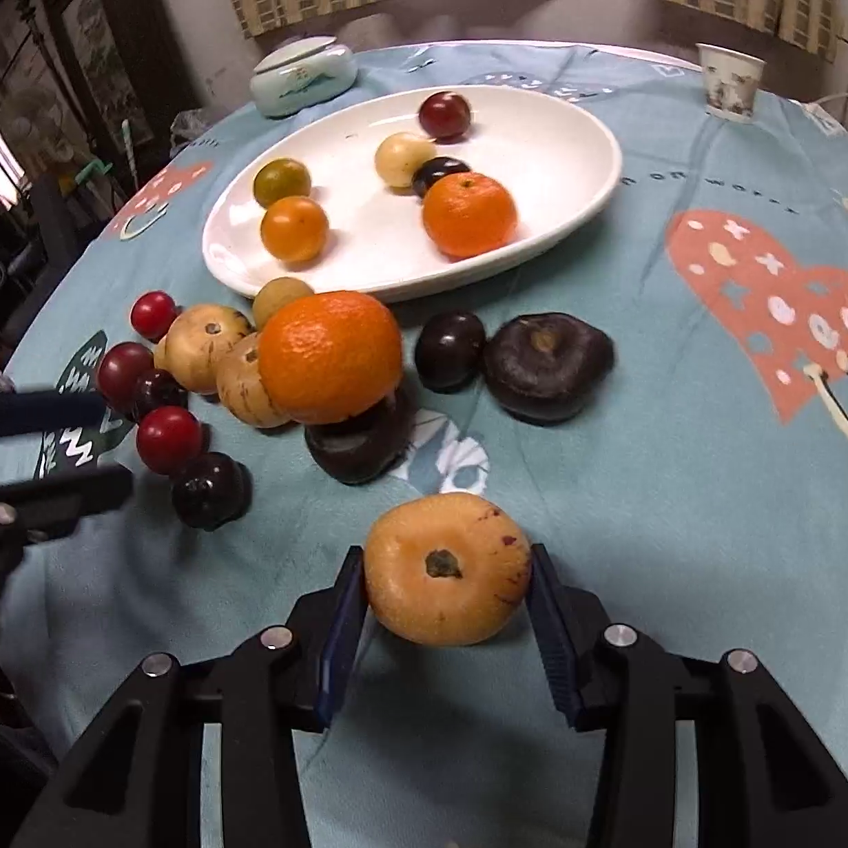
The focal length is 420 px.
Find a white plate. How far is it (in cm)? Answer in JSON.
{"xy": [537, 143], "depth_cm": 22.5}
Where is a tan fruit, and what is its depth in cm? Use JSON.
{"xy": [204, 333], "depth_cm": 16.4}
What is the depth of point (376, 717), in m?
0.117
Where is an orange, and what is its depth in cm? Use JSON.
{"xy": [331, 352], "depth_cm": 11.1}
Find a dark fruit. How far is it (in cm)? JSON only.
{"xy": [453, 339], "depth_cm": 15.1}
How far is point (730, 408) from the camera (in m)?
0.145
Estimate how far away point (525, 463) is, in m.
0.150
